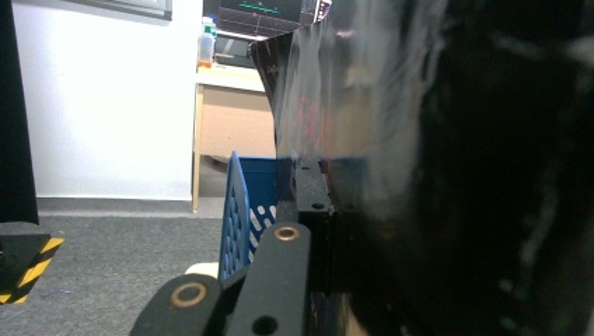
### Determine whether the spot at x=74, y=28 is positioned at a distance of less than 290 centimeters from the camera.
Yes

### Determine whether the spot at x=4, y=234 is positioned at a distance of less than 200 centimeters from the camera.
Yes

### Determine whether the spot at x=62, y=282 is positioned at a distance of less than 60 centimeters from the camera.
No

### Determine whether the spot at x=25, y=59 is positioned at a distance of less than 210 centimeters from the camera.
Yes

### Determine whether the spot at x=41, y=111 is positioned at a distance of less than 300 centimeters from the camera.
Yes

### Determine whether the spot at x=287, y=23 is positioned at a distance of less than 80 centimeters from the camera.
No

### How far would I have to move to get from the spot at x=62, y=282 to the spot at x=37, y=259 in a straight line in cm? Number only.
17.1

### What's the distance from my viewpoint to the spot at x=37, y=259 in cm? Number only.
117.5

